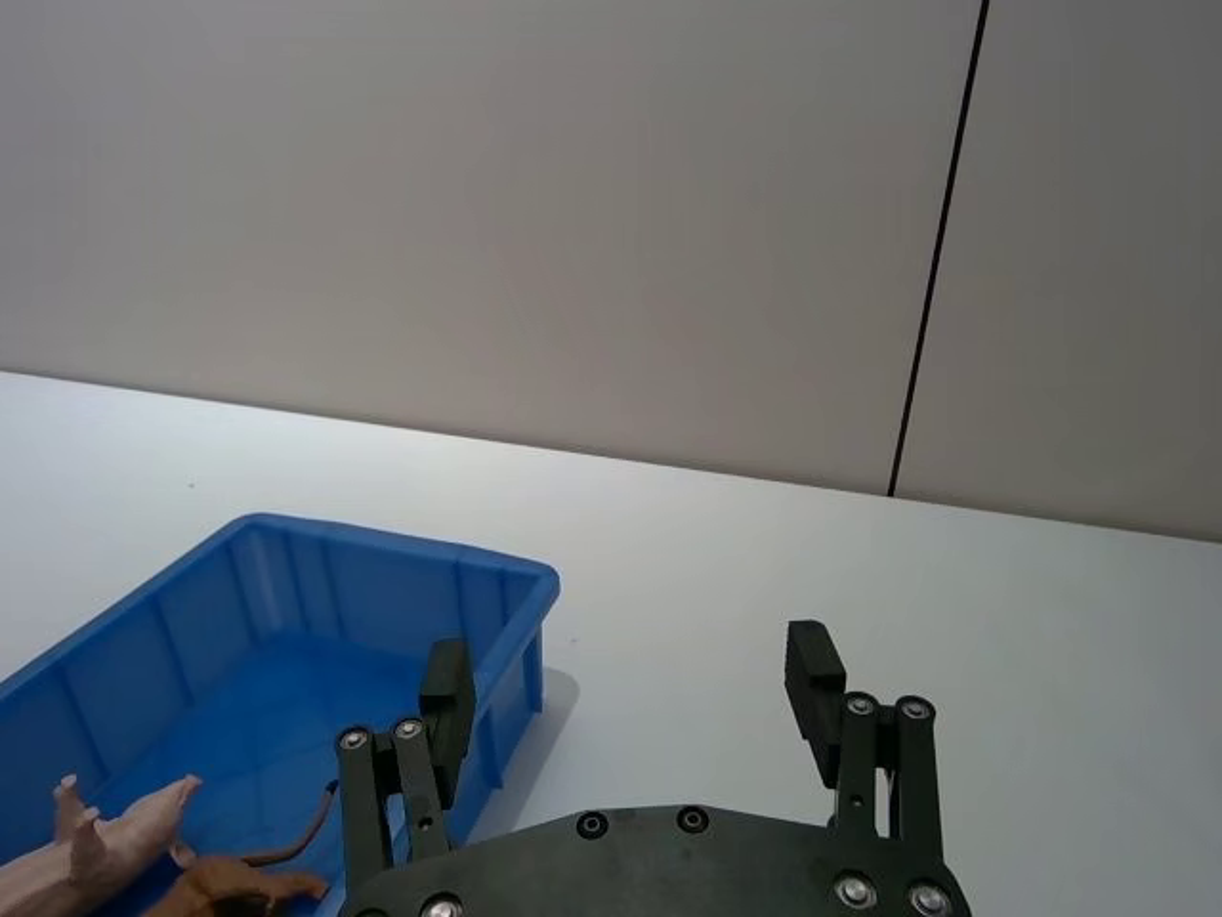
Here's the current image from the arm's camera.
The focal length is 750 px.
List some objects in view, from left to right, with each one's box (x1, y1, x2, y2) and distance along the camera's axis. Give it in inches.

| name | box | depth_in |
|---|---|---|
| blue plastic bin | [0, 516, 559, 864] | 15.1 |
| pink toy pig | [0, 776, 200, 917] | 10.0 |

